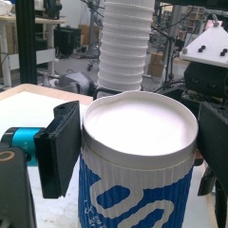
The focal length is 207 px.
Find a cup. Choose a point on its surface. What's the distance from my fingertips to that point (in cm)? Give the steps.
Where the fingertips would meet: at (138, 127), depth ≈ 11.4 cm
Cup: at (138, 189), depth ≈ 8.1 cm
Forward = object depth - fingertip depth = 8.1 - 11.4 = -3.3 cm
Right of the fingertips ≈ -0.3 cm
Down from the fingertips ≈ 2.2 cm
Distance = √(forward² + right² + down²) = √((-3.3)² + (-0.3)² + 2.2²) = 4.0 cm
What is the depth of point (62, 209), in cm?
27.0
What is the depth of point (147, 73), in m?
3.519
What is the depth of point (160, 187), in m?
0.081
